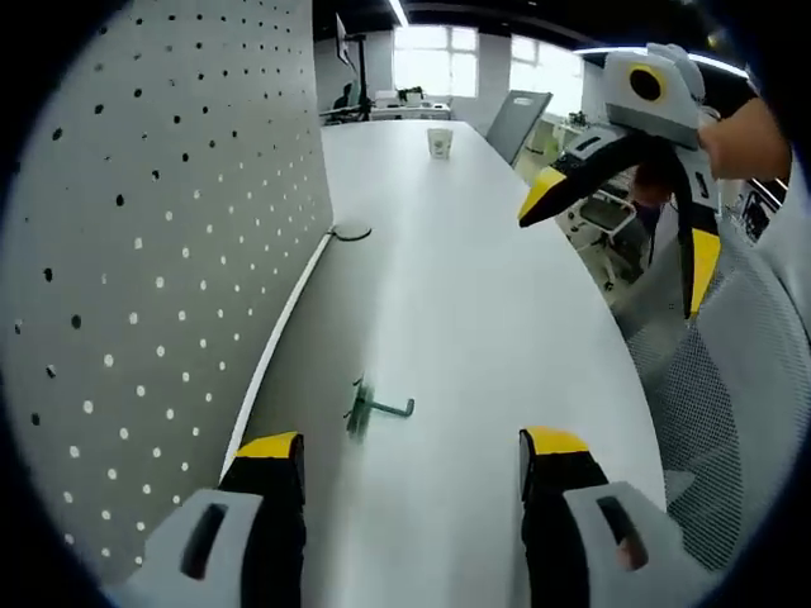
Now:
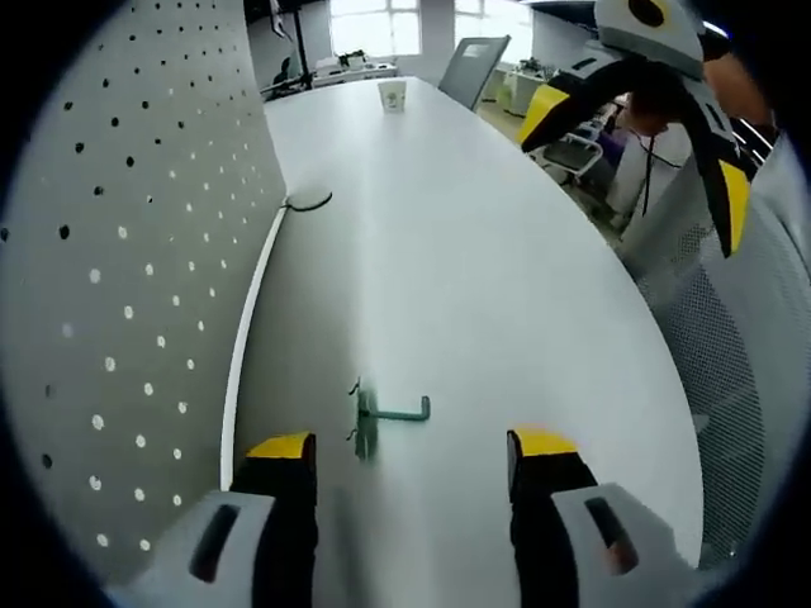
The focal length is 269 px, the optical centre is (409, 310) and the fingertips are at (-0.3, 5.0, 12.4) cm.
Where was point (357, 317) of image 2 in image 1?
[373, 331]
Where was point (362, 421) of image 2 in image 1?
[358, 406]
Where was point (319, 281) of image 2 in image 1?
[348, 301]
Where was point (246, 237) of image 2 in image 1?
[287, 252]
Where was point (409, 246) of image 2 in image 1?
[428, 284]
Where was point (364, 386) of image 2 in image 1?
[365, 383]
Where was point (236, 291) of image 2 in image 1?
[269, 309]
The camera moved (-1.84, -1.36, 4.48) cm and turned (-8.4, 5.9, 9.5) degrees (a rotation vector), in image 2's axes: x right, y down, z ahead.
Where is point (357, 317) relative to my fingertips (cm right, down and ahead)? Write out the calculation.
Match in image 1: (373, 331)
Lens distortion: small
Without the rotation = (373, 331) rotated by (8.4, -5.9, -9.5) degrees = (345, 300)
Shift in y = 300 − 317 = -17 px
Pixels from centre = 300 − 310 = -10 px
Depth = (focal length × move down − pixels from centre × move ahead) / shift = (269 × (-1.36) − (-10) × 4.48) / (-17) = (-365.84 − (-44.8)) / (-17) = -321.04 / (-17) = 18.9 cm
Right of the camera = (x − centre x) × depth / focal length = (357 − 409) × 18.9 / 269 = -3.7 cm
Down from the camera = (y − centre y) × depth / focal length = (317 − 310) × 18.9 / 269 = 0.5 cm
Offset = (right, down, depth) − fingertips = (-3.7, 0.5, 18.9) − (-0.3, 5.0, 12.4) = (-3.4, -4.5, 6.5) cm
Would the fingertips close on that exact spot? no
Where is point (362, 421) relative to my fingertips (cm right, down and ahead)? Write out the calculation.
Match in image 1: (358, 406)
Lens distortion: small
Without the rotation = (358, 406) rotated by (8.4, -5.9, -9.5) degrees = (345, 374)
Shift in y = 374 − 421 = -47 px
Pixels from centre = 374 − 310 = 64 px
Depth = (focal length × move down − pixels from centre × move ahead) / shift = (269 × (-1.36) − 64 × 4.48) / (-47) = (-365.84 − 286.72) / (-47) = -652.56 / (-47) = 13.9 cm
Right of the camera ≈ -2.6 cm
Down from the camera ≈ 6.2 cm
Offset = (right, down, depth) − fingertips = (-2.6, 6.2, 13.9) − (-0.3, 5.0, 12.4) = (-2.3, 1.2, 1.5) cm
Would the fingertips close on that exact spot? maybe
